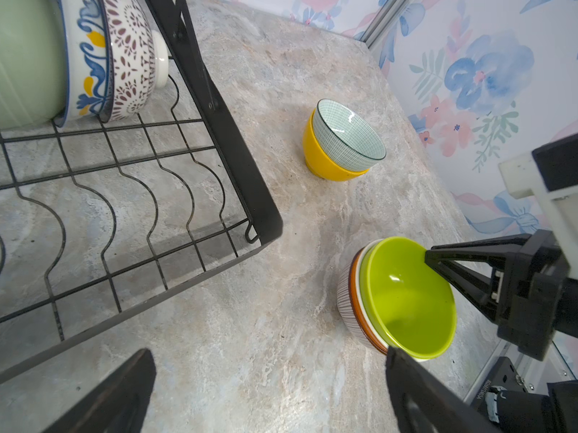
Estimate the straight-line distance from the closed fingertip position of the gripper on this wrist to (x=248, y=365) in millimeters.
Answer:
157

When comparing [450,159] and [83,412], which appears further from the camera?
[450,159]

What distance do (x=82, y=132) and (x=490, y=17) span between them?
0.723 meters

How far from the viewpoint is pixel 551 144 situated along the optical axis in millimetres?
185

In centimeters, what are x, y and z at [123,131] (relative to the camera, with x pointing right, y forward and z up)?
(-17.0, 23.7, 8.1)

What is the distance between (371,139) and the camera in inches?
14.16

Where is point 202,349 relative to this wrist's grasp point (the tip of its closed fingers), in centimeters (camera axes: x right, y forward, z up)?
(-7.1, 11.6, -6.0)

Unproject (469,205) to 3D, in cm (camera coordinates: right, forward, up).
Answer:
(41.3, 59.2, 2.3)

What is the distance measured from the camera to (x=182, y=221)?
0.779ft

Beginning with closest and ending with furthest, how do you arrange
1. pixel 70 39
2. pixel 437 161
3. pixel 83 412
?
pixel 83 412
pixel 70 39
pixel 437 161

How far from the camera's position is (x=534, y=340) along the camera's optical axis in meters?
0.195

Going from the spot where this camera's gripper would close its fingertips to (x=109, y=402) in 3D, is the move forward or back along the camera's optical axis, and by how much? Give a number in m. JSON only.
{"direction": "back", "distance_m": 0.030}

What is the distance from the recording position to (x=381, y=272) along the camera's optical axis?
29.5 centimetres

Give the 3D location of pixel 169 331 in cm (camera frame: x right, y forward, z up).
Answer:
(-10.4, 20.2, -9.4)

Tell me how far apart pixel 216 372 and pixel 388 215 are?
0.340 m

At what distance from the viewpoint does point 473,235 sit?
21.28 inches

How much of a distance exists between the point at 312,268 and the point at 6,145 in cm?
30.9

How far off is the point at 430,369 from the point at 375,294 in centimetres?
14.3

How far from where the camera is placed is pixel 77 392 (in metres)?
0.160

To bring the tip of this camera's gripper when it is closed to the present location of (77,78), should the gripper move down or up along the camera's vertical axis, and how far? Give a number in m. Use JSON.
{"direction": "up", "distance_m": 0.141}

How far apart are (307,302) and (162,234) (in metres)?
0.171

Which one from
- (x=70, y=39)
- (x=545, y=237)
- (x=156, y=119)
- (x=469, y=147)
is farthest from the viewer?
(x=469, y=147)

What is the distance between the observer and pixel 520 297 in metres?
0.201

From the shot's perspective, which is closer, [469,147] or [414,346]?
[414,346]

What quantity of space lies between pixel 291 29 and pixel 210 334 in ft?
1.781

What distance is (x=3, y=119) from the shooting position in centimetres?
14.4

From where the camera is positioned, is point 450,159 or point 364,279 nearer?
point 364,279
